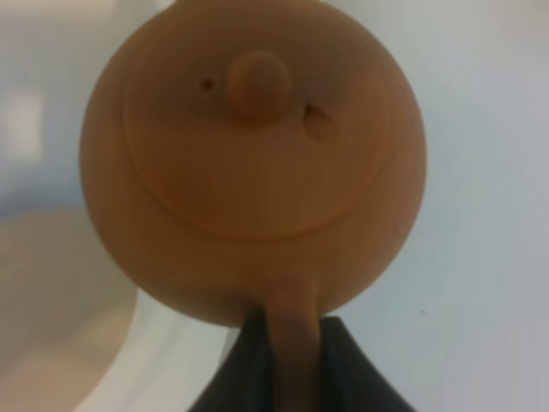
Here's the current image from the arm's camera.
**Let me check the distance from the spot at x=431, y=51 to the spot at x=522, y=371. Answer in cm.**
22.2 centimeters

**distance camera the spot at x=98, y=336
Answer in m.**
0.252 meters

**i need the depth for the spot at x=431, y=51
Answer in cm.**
33.5 centimeters

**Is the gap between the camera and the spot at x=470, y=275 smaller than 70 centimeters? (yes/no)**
yes

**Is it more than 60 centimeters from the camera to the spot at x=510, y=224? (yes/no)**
no

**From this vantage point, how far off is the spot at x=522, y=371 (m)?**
0.356 meters

